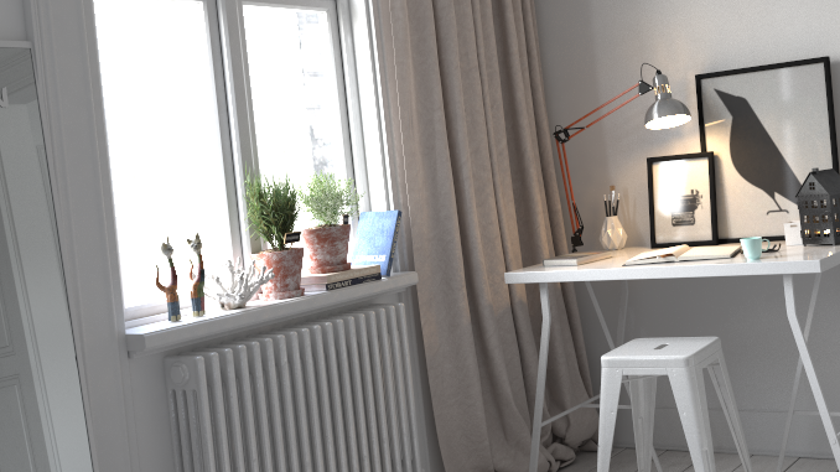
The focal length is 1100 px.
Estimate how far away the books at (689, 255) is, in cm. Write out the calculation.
Edges: (630, 258), (740, 251)
Real size ≈ 35.9 cm
Size in the image = √((740 - 630)² + (258 - 251)²) = 110 px
Distance from the camera = focal length × real size / size in the image = 1100 × 35.9 / 110 = 359.0 cm
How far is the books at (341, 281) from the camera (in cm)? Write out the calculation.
Edges: (301, 285), (380, 274)
Real size ≈ 24.9 cm
Size in the image = √((380 - 301)² + (285 - 274)²) = 80 px
Distance from the camera = focal length × real size / size in the image = 1100 × 24.9 / 80 = 342.4 cm
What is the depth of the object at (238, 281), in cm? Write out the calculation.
Edges: (192, 284), (271, 279)
Real size ≈ 22.0 cm
Size in the image = √((271 - 192)² + (284 - 279)²) = 79 px
Distance from the camera = focal length × real size / size in the image = 1100 × 22.0 / 79 = 306.3 cm
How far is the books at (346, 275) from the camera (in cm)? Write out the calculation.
Edges: (300, 280), (380, 272)
Real size ≈ 25.0 cm
Size in the image = √((380 - 300)² + (280 - 272)²) = 80 px
Distance from the camera = focal length × real size / size in the image = 1100 × 25.0 / 80 = 343.8 cm
